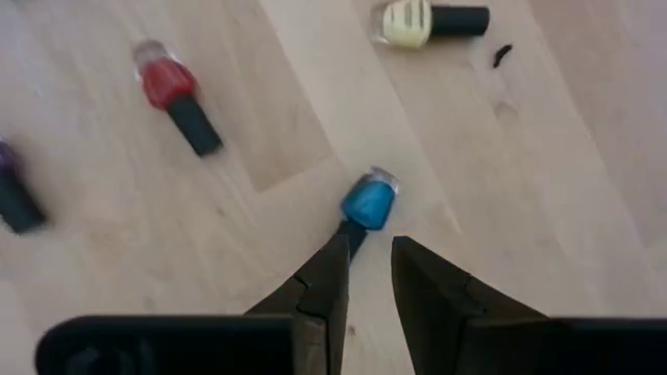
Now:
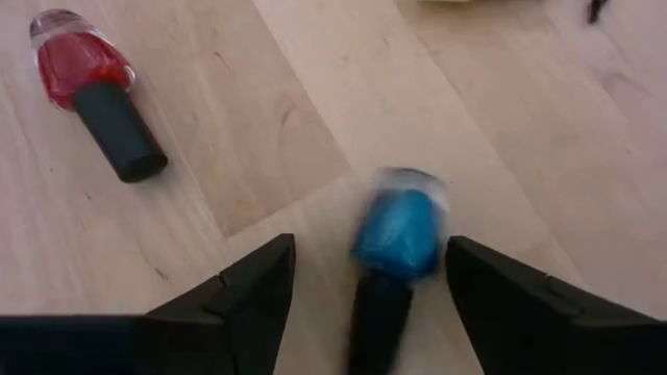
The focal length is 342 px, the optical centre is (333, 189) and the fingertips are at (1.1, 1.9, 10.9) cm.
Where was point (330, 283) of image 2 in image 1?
[318, 219]
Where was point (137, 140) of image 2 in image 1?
[206, 133]
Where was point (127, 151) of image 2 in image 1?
[201, 140]
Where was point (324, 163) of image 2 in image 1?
[318, 149]
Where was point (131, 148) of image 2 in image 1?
[204, 138]
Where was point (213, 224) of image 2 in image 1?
[250, 185]
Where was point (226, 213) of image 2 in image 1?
[257, 177]
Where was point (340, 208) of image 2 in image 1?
[327, 178]
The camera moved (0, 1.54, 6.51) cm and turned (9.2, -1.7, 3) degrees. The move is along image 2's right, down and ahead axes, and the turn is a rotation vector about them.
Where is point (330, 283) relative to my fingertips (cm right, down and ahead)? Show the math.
Same point in image 1: (318, 219)
Lens distortion: small
With the camera's turn undone = (318, 219) rotated by (-9.2, 1.7, -3) degrees = (331, 276)
Parallax in y = 276 − 283 = -7 px, too small to triangulate
Estimated depth ≈ 9.4 cm
Right of the camera = (x − centre x) × depth ÷ focal length = (330 − 333) × 9.4 ÷ 342 = -0.1 cm
Down from the camera = (y − centre y) × depth ÷ focal length = (283 − 189) × 9.4 ÷ 342 = 2.6 cm
Offset = (right, down, depth) − fingertips = (-0.1, 2.6, 9.4) − (1.1, 1.9, 10.9) = (-1.2, 0.7, -1.5) cm
Between the fingers? yes
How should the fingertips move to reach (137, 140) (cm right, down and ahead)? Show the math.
Same point in image 1: (206, 133)
Lens distortion: small
With the camera's turn undone = (206, 133) rotated by (-9.2, 1.7, -3) degrees = (218, 195)
Parallax in x = 218 − 137 = 81 px
Pixels from centre = 218 − 333 = -115 px
Depth = (focal length × move right − pixels from centre × move ahead) ÷ parallax = (342 × 0 − (-115) × 6.51) ÷ 81 = (0 − (-748.65)) ÷ 81 = 748.65 ÷ 81 = 9.2 cm
Right of the camera = (x − centre x) × depth ÷ focal length = (137 − 333) × 9.2 ÷ 342 = -5.3 cm
Down from the camera = (y − centre y) × depth ÷ focal length = (140 − 189) × 9.2 ÷ 342 = -1.3 cm
Offset = (right, down, depth) − fingertips = (-5.3, -1.3, 9.2) − (1.1, 1.9, 10.9) = (-6.4, -3.2, -1.7) cm
Between the fingers? no
